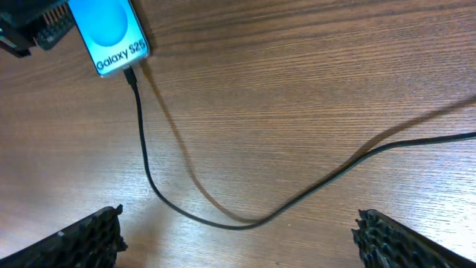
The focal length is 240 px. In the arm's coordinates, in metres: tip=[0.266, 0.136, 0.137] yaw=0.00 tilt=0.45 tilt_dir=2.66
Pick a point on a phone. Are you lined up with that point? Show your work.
Phone: at (109, 29)
Going straight down, the gripper lands at: (297, 138)
Offset right in the picture ≈ -0.199 m
Offset up in the picture ≈ 0.105 m
Picture right, in the arm's axes = (cos(yaw), sin(yaw)) = (cos(0.00), sin(0.00)) = (1.000, 0.000)
Picture up, in the arm's axes = (-sin(yaw), cos(yaw)) = (0.000, 1.000)
Move = offset right × picture right + offset up × picture up = -0.199 × (1.000, 0.000) + 0.105 × (0.000, 1.000) = (-0.199, 0.105) m
Goal = tip + move = (0.266, 0.136) + (-0.199, 0.105) = (0.067, 0.241) m
Distance to move = √((-0.199)² + 0.105²) = 0.225 m
Lined up (within 0.02 m)? 0.225 ≥ 0.02, so no
